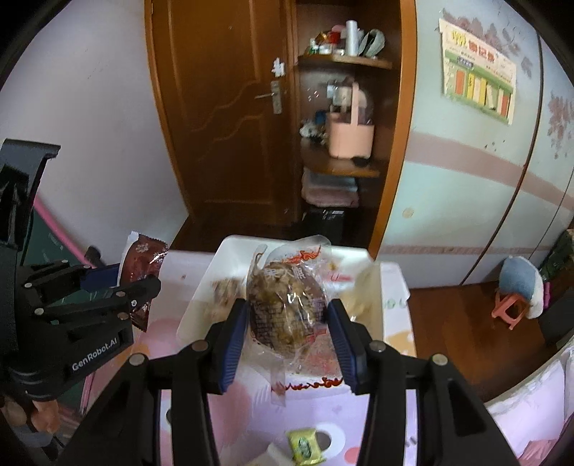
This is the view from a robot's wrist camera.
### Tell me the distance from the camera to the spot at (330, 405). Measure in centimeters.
28.4 centimetres

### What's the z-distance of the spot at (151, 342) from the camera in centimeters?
36.4 centimetres

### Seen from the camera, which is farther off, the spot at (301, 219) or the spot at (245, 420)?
the spot at (301, 219)

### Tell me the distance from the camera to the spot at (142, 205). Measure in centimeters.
109.7 centimetres

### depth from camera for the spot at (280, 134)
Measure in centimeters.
115.7 centimetres

